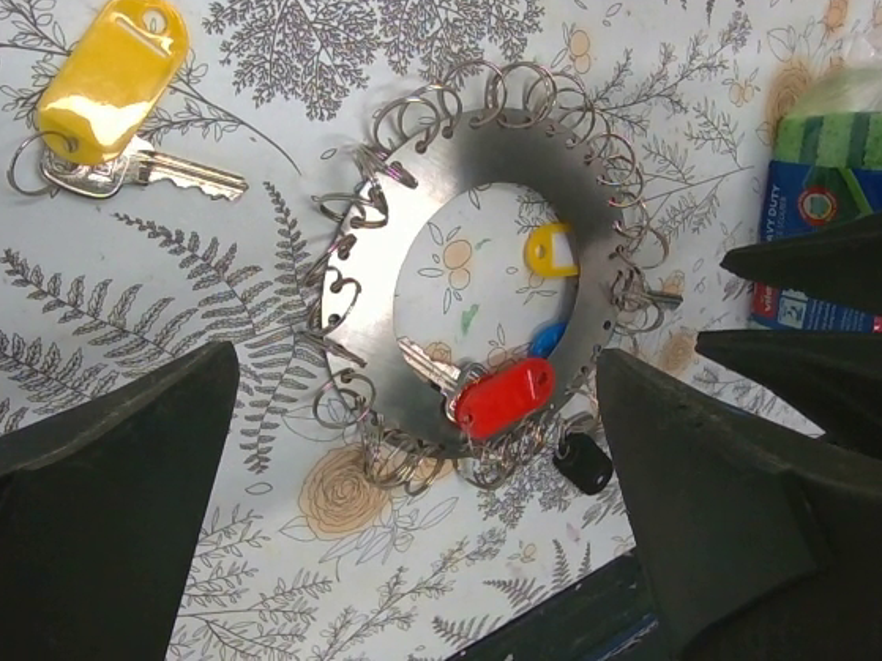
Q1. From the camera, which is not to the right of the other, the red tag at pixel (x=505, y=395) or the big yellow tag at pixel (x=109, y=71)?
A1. The big yellow tag.

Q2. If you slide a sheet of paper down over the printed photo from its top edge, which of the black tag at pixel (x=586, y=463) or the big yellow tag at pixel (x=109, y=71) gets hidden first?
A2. The big yellow tag.

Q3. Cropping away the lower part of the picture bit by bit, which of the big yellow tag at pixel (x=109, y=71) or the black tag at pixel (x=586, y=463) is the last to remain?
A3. The big yellow tag.

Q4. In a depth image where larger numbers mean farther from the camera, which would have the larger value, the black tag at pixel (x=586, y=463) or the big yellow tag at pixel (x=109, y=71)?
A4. The black tag.

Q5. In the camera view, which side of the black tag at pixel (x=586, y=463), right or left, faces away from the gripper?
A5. Right.

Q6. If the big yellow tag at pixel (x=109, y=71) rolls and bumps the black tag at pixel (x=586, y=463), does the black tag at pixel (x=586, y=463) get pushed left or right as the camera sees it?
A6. Right.

